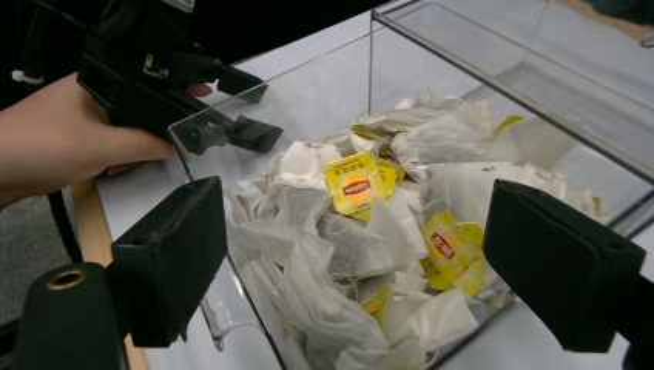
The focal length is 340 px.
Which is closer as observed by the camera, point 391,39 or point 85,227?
point 391,39

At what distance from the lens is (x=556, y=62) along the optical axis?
1.038 feet

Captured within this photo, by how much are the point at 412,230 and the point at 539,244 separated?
2.96 inches

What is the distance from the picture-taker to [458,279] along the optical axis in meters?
0.154

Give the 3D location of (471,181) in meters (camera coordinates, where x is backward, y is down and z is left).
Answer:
(-0.156, -0.002, -0.067)

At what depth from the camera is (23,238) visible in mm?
976

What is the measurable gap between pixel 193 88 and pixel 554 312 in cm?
29.1

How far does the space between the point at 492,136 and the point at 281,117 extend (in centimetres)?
11.9

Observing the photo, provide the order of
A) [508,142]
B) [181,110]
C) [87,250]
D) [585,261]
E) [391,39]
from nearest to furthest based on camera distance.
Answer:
1. [585,261]
2. [508,142]
3. [391,39]
4. [181,110]
5. [87,250]

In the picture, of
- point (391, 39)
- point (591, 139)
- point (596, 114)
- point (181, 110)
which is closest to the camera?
point (591, 139)

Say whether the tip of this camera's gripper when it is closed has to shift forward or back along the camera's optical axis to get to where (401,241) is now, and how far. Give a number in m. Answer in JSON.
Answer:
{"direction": "forward", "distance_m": 0.028}

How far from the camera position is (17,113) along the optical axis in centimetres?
21.5

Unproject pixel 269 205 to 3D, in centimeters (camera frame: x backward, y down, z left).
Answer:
(-16.8, 1.1, 2.9)

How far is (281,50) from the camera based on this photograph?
37.8cm

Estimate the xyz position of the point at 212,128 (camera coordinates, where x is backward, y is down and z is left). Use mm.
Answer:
(-173, -29, 59)

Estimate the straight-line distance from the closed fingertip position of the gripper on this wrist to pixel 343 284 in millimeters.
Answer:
47

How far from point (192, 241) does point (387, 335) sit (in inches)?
3.53

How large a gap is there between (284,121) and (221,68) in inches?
4.70

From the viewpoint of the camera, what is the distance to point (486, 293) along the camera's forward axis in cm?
15.0

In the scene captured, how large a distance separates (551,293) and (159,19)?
225mm

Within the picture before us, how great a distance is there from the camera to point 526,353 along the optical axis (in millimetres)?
174

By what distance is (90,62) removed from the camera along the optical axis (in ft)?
0.652

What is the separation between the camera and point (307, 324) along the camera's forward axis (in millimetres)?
118

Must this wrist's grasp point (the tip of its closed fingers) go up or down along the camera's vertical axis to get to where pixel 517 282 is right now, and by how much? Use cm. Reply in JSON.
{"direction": "down", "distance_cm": 1.7}

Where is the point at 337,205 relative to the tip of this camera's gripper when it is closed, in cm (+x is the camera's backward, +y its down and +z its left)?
(-6.1, 0.4, 0.3)

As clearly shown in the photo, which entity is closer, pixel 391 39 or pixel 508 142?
pixel 508 142

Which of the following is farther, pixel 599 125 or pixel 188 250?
pixel 599 125
